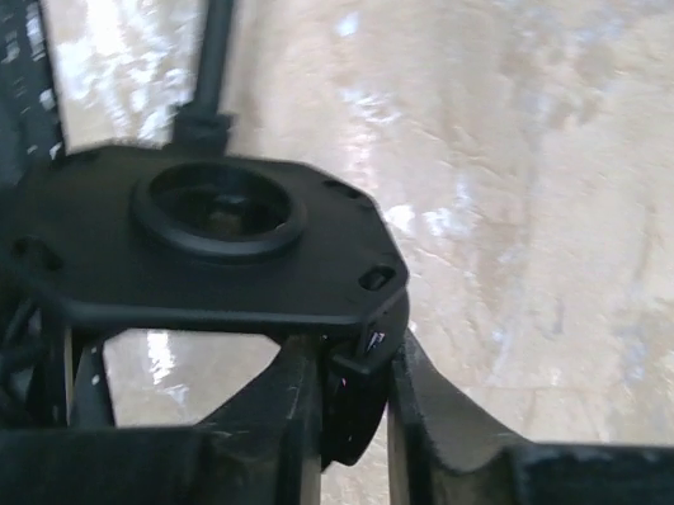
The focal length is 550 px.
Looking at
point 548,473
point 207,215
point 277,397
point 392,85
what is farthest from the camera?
point 392,85

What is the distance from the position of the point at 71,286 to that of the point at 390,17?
0.547 ft

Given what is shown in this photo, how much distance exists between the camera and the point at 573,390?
0.798 feet

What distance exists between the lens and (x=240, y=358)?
0.23 m

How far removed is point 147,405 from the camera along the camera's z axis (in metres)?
0.22

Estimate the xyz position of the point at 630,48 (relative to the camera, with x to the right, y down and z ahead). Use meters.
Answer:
(0.124, -0.086, 0.228)

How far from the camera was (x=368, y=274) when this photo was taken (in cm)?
12.0

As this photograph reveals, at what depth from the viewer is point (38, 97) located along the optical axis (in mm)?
203

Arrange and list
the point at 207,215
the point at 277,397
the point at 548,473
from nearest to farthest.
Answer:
the point at 548,473 < the point at 277,397 < the point at 207,215

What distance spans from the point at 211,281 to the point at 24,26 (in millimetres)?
153

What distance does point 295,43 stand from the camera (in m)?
0.21

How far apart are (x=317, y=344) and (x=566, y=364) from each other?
169mm

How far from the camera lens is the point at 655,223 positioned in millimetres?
238

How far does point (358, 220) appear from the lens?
0.437 ft

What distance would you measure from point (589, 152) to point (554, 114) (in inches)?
0.91

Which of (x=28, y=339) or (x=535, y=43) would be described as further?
(x=535, y=43)

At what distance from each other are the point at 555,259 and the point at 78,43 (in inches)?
8.12

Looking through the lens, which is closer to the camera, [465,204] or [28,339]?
[28,339]

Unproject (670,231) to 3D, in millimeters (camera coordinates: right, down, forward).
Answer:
(150, -9, 240)

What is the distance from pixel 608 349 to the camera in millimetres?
243

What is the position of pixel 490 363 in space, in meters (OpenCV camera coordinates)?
(0.067, 0.049, 0.237)

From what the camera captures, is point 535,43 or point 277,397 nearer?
point 277,397

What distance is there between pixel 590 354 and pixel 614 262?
0.04 m
